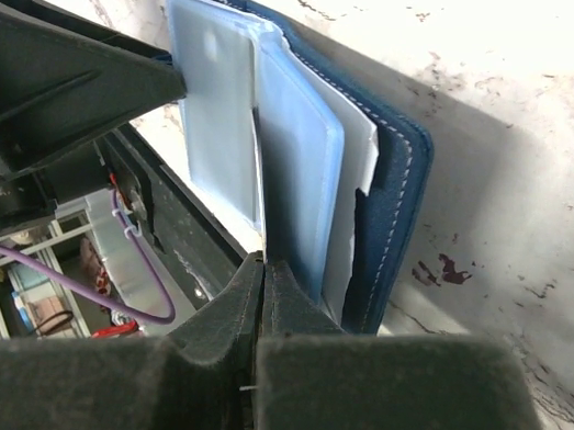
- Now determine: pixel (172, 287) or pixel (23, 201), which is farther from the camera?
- Pixel (172, 287)
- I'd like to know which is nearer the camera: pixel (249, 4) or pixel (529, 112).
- Pixel (529, 112)
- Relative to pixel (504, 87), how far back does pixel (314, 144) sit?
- 0.024 meters
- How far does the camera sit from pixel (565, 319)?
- 0.103 meters
